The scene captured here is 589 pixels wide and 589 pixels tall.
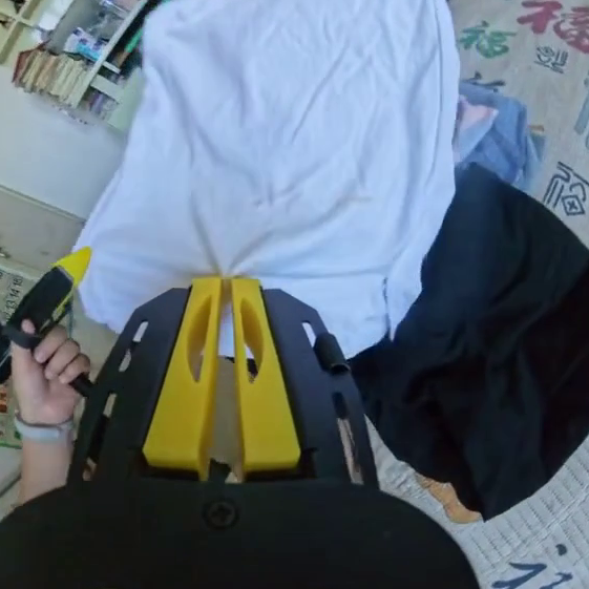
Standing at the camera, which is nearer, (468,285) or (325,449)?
(325,449)

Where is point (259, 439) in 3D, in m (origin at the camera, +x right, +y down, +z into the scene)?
(-0.007, 0.033, 0.064)

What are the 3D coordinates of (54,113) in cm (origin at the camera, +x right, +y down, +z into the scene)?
(-141.6, -114.6, 121.3)

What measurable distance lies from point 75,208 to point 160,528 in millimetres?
2346

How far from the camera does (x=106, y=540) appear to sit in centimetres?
3.4

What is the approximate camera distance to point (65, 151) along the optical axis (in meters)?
1.405

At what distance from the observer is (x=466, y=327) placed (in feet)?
0.587

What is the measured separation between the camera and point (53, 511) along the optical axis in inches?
1.35

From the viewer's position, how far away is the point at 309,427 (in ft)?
0.222

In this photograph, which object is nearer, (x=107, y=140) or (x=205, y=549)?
(x=205, y=549)

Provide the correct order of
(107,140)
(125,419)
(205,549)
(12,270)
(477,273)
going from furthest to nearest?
(107,140), (12,270), (477,273), (125,419), (205,549)

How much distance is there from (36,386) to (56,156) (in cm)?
201.7

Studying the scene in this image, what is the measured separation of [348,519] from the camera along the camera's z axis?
48mm

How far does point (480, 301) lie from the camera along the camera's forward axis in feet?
0.571

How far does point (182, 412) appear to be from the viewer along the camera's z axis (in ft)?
0.213

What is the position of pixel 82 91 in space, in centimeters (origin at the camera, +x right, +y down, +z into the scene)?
(-96.2, -100.0, 97.6)

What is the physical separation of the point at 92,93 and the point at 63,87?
0.611 ft

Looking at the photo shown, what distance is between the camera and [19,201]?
51.69 inches

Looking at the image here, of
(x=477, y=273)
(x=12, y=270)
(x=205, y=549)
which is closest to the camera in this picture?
(x=205, y=549)

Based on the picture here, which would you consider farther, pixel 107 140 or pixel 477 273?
pixel 107 140

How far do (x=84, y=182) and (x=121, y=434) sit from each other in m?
2.242

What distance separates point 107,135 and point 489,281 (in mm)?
2138

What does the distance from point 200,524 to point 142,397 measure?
3.6cm
